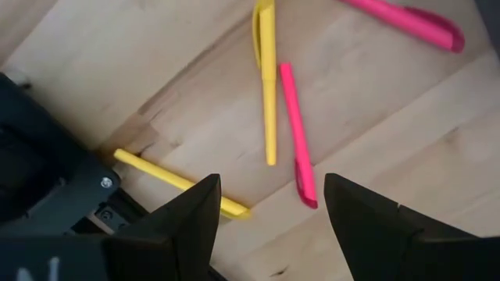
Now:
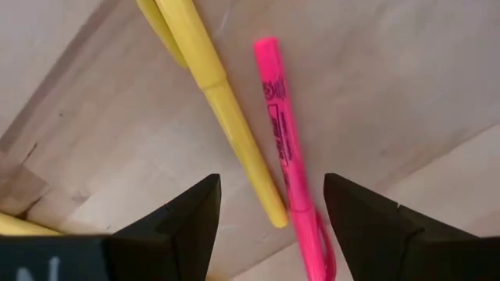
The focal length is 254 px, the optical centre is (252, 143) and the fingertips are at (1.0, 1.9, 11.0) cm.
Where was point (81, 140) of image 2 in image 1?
[186, 110]
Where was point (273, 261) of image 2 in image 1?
[282, 192]
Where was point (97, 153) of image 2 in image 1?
[193, 117]
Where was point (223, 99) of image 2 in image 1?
[271, 89]
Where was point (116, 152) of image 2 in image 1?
[203, 117]
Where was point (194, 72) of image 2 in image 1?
[263, 72]
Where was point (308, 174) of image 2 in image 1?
[305, 132]
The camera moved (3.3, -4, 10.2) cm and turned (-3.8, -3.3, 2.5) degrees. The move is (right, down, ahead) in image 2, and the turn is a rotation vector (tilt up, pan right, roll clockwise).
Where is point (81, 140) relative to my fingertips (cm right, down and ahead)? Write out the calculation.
Match in image 1: (186, 110)
Lens distortion: small
Without the rotation = (186, 110) rotated by (3.8, 3.3, -2.5) degrees = (199, 96)
Parallax in x = 199 - 81 = 118 px
Pixels from centre = 199 - 252 = -53 px
Depth = (focal length * move right - pixels from centre * move ahead) / parallax = (254 * 3.3 - (-53) * 10.2) / 118 = (838.2 - (-540.6)) / 118 = 1378.8 / 118 = 11.7 cm
Right of the camera = (x - centre x) * depth / focal length = (81 - 252) * 11.7 / 254 = -7.9 cm
Down from the camera = (y - centre y) * depth / focal length = (140 - 143) * 11.7 / 254 = -0.1 cm
From the fingertips = (right, down, depth) - fingertips = (-7.9, -0.1, 11.7) - (1.0, 1.9, 11.0) = (-8.9, -2.0, 0.7) cm
Between the fingers? no
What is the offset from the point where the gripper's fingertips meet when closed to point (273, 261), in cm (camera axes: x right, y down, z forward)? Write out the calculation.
Match in image 1: (282, 192)
Lens distortion: small
Without the rotation = (282, 192) rotated by (3.8, 3.3, -2.5) degrees = (298, 173)
Parallax in y = 173 - 261 = -88 px
Pixels from centre = 173 - 143 = 30 px
Depth = (focal length * move down - pixels from centre * move ahead) / parallax = (254 * (-4) - 30 * 10.2) / (-88) = (-1016 - 306) / (-88) = -1322 / (-88) = 15.0 cm
Right of the camera = (x - centre x) * depth / focal length = (273 - 252) * 15.0 / 254 = 1.2 cm
Down from the camera = (y - centre y) * depth / focal length = (261 - 143) * 15.0 / 254 = 7.0 cm
From the fingertips = (right, down, depth) - fingertips = (1.2, 7.0, 15.0) - (1.0, 1.9, 11.0) = (0.2, 5.1, 4.0) cm
Between the fingers? no
